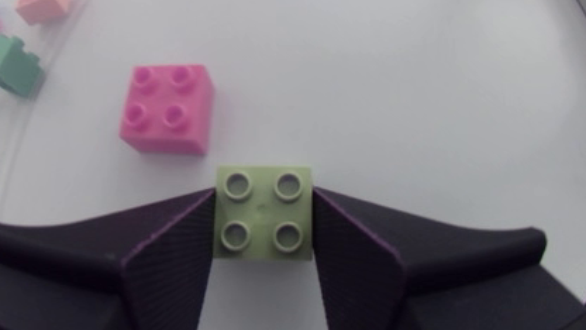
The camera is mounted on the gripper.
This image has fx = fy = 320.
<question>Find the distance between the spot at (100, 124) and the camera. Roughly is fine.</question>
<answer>Approximately 128 millimetres.</answer>
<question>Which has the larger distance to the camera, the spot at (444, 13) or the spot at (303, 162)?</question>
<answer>The spot at (444, 13).</answer>
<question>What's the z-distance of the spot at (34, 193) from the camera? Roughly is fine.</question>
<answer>Approximately 117 millimetres.</answer>
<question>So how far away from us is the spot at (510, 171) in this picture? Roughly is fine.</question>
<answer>Approximately 126 millimetres.</answer>
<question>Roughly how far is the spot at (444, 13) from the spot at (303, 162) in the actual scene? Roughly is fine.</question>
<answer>Approximately 117 millimetres.</answer>
